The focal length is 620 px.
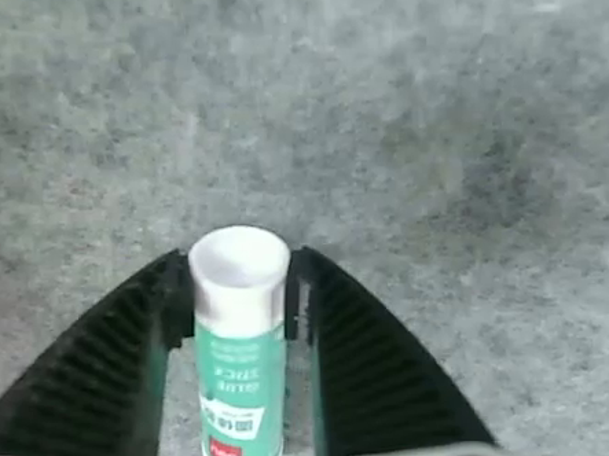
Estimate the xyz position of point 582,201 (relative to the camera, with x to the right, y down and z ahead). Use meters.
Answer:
(0.052, -0.005, 0.121)

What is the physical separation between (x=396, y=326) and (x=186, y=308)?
42mm

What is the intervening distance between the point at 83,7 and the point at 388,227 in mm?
69

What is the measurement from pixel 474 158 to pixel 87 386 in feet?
0.25

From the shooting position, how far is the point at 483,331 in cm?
14.2

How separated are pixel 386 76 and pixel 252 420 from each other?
83 millimetres

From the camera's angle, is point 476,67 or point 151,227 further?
point 151,227

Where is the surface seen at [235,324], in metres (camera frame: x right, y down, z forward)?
(-0.013, 0.019, 0.123)

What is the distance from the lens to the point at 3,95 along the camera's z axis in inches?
4.32

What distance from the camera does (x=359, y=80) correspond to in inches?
4.20

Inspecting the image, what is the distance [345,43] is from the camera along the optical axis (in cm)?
10.3

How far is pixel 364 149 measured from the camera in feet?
0.38

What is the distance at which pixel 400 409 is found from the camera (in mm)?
94

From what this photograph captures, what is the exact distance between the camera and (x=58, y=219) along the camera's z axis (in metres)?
0.13

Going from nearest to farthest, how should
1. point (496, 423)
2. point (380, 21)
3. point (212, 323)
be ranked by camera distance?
point (380, 21) < point (212, 323) < point (496, 423)

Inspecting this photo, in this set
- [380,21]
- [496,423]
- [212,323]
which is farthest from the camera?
[496,423]

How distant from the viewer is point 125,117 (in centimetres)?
11.2

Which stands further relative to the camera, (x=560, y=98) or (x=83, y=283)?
(x=83, y=283)

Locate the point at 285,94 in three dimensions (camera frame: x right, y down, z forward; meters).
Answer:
(-0.003, -0.024, 0.108)

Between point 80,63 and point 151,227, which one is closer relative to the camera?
point 80,63

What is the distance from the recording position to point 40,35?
103 millimetres
